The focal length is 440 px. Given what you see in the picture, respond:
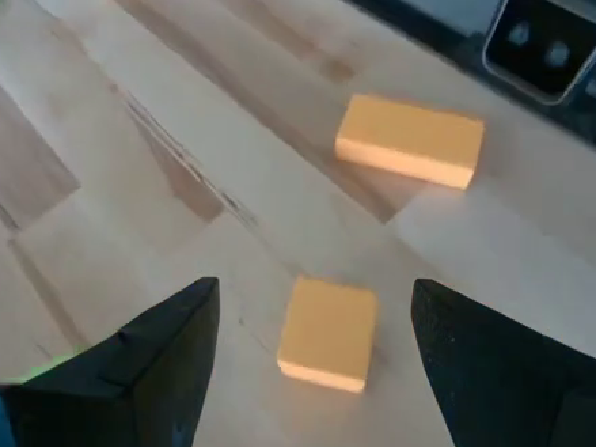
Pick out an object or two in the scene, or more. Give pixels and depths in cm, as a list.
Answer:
- small orange cube (327, 332): 14.6 cm

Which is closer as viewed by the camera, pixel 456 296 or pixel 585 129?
pixel 456 296

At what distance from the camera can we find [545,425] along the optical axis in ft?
0.21

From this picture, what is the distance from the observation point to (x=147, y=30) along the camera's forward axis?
0.862ft

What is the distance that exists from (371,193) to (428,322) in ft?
0.35

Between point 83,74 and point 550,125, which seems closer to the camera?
point 550,125

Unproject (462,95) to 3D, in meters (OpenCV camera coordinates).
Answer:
(0.081, -0.063, 0.221)

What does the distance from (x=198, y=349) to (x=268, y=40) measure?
8.25 inches

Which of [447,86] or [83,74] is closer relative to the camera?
[447,86]

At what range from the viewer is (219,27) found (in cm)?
25.8

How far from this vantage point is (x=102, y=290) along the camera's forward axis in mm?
189

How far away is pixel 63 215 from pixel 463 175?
186mm

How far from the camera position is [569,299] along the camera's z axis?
0.17 metres

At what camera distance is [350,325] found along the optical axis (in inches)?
5.80

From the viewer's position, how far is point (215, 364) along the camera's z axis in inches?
6.73

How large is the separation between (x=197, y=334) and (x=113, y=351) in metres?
0.02

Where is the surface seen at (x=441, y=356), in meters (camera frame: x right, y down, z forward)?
(0.030, 0.028, 0.092)

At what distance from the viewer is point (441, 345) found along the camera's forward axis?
9.2cm
